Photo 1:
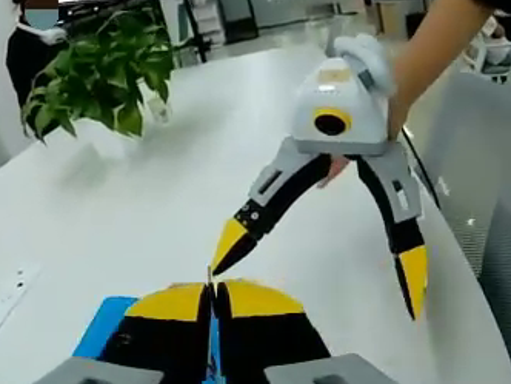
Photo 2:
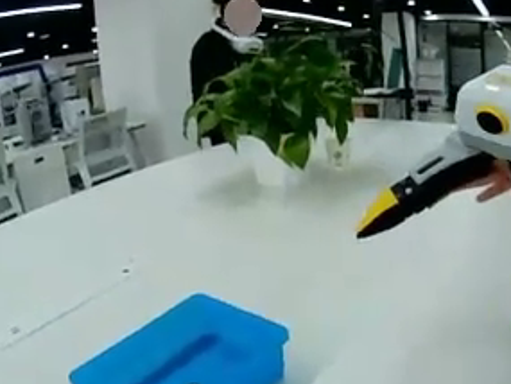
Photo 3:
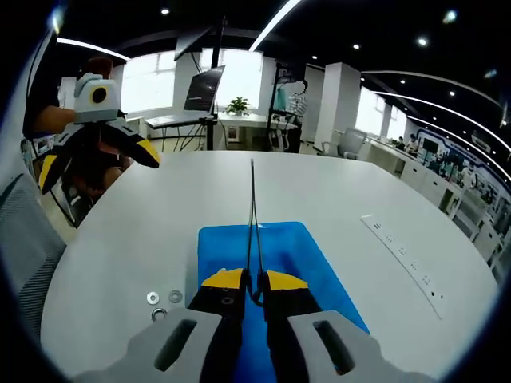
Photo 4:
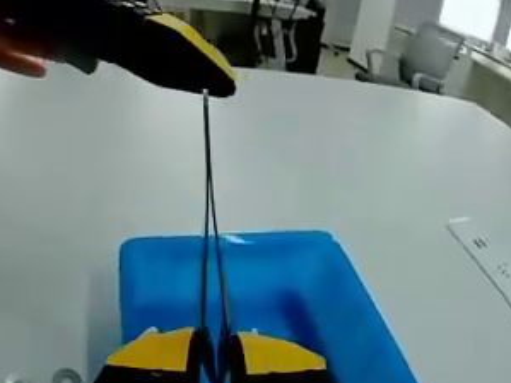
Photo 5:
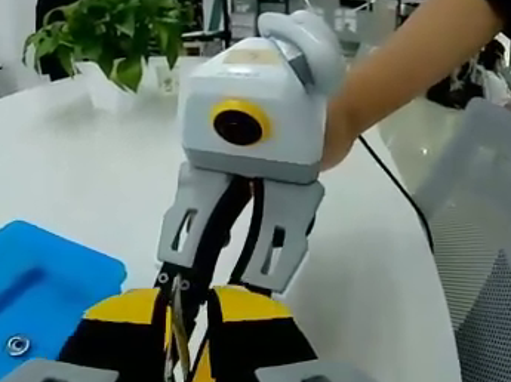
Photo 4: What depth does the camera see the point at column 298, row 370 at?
3.4 inches.
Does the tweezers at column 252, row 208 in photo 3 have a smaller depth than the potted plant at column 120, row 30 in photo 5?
Yes.
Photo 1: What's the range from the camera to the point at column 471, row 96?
14.3 inches.
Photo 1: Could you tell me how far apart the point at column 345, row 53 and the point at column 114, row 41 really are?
24.3 inches.
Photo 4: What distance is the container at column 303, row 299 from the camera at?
8.7 inches.
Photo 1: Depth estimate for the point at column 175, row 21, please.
69.7 inches.
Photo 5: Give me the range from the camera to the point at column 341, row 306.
9.5 inches.
